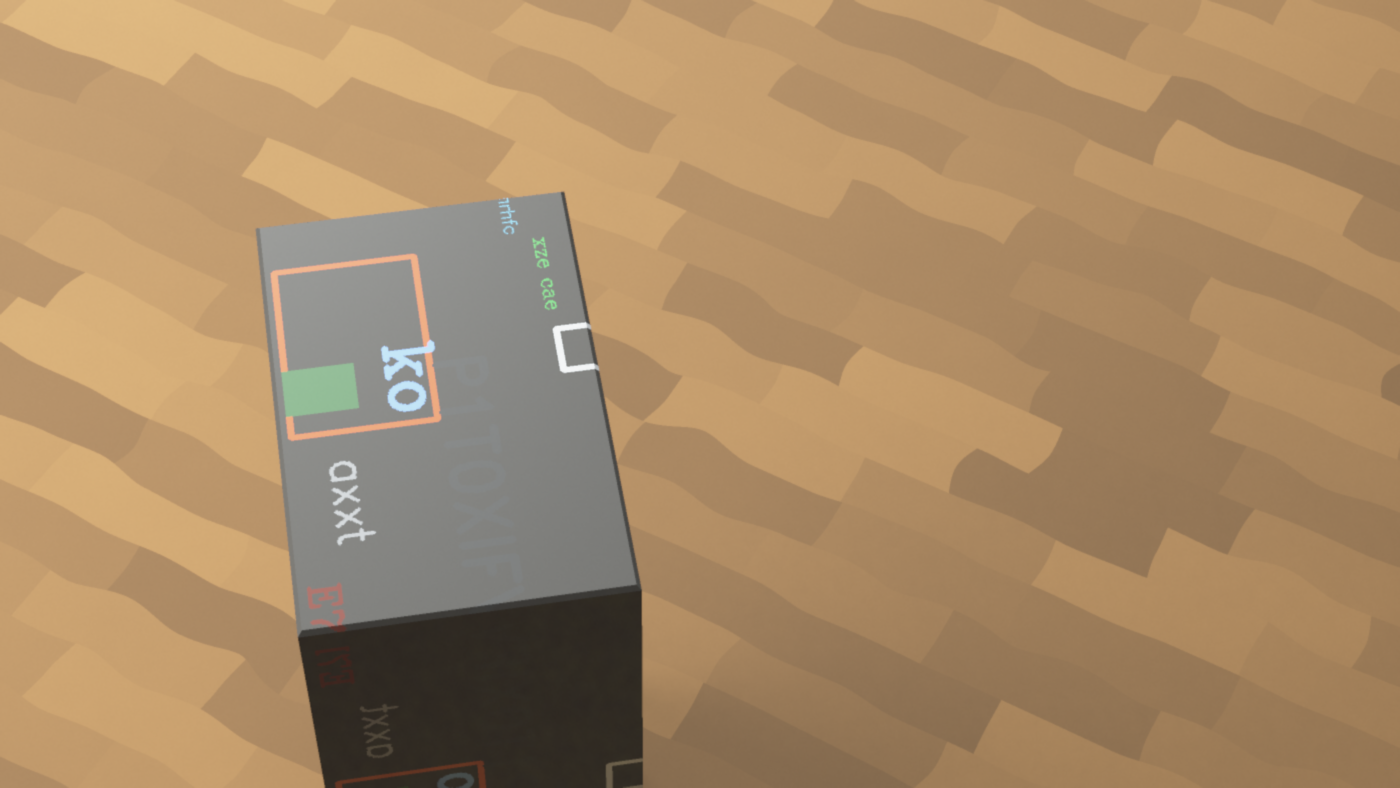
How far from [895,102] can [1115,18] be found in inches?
2.81

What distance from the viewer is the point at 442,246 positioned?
1.690ft

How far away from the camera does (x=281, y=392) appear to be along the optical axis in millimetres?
494

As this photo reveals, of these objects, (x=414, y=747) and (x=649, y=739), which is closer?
(x=414, y=747)

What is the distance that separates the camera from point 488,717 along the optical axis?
493 mm

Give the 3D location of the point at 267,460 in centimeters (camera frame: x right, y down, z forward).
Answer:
(-10.6, 1.6, 69.5)

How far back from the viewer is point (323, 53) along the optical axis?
2.563 feet

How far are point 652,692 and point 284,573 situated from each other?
9.4 centimetres

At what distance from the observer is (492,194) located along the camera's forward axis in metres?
0.75

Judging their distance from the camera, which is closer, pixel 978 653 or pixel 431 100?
pixel 978 653

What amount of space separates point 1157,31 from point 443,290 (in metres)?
0.34

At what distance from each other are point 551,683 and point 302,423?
0.204ft

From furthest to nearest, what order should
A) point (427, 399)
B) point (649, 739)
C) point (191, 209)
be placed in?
point (191, 209) → point (649, 739) → point (427, 399)

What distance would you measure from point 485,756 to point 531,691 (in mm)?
21

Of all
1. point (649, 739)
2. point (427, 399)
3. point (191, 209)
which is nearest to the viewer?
point (427, 399)

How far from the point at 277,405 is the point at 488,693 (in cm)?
6.2

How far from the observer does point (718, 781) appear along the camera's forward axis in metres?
0.64

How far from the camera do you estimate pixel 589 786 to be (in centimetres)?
51.7

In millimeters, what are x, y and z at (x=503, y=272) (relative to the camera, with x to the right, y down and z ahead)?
(-36, -22, 511)

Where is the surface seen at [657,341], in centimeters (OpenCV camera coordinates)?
(-1.1, -1.3, 71.9)

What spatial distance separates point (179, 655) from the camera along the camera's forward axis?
2.163 feet

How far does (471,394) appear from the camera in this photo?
19.45 inches

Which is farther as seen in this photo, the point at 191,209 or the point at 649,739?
the point at 191,209
